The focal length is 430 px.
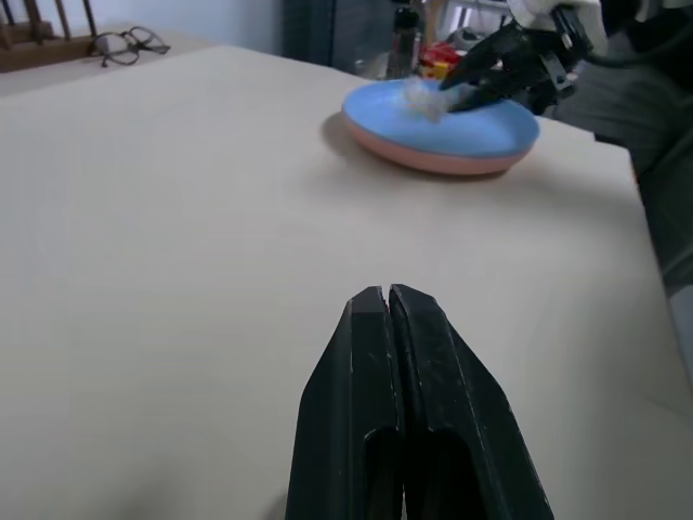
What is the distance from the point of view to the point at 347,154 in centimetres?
38.8

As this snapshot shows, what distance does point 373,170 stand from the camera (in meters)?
0.37

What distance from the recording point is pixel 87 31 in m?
0.65

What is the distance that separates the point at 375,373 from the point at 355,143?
36.3 centimetres

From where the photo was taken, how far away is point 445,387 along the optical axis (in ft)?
0.21

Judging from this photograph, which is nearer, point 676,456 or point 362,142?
point 676,456

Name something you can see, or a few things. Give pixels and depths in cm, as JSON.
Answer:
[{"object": "pink plate", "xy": [433, 161], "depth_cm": 35.4}]

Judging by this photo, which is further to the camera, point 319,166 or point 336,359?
point 319,166

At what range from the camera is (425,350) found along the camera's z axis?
0.227 ft

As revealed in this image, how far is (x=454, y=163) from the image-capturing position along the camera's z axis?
0.35 meters

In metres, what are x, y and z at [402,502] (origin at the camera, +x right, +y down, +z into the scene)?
(0.008, 0.037, 0.064)

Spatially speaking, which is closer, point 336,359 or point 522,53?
point 336,359

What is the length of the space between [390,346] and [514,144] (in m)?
0.39

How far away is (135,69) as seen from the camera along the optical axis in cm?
53.4

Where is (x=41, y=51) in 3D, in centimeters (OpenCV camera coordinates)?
(-36.5, -25.0, 50.0)

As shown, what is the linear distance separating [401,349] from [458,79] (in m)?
0.34

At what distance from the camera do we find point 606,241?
32.2 cm

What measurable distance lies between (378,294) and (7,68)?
23.41 inches
